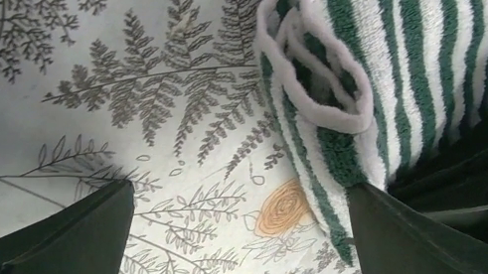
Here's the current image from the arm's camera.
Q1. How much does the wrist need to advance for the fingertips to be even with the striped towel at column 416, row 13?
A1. 5.6 cm or so.

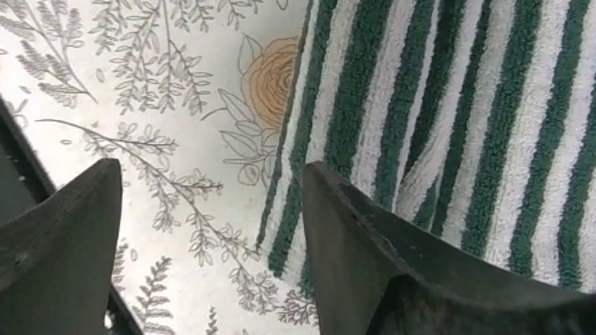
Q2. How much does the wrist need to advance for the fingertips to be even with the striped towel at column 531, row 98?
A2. 4.9 cm or so.

